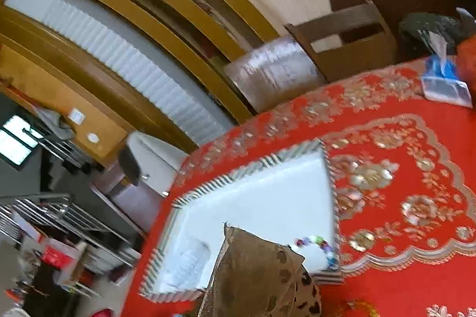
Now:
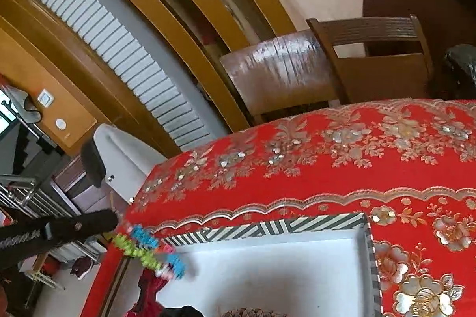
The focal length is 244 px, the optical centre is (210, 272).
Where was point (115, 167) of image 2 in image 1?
[150, 167]
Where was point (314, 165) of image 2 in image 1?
[297, 129]
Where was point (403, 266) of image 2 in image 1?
[354, 163]
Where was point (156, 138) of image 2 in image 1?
[179, 141]
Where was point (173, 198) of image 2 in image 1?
[205, 172]
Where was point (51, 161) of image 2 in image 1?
[79, 179]
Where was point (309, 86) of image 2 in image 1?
[299, 81]
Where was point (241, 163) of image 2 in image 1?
[250, 140]
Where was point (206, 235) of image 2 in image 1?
[231, 177]
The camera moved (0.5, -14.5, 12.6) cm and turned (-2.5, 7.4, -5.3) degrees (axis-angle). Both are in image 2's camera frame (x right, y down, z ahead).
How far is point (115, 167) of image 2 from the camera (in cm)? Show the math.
Match in image 1: (150, 167)
Lens distortion: too large to triangulate
Depth ≈ 76.6 cm
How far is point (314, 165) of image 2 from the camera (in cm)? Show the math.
Match in image 1: (297, 129)
Lens distortion: too large to triangulate
Depth ≈ 29.3 cm
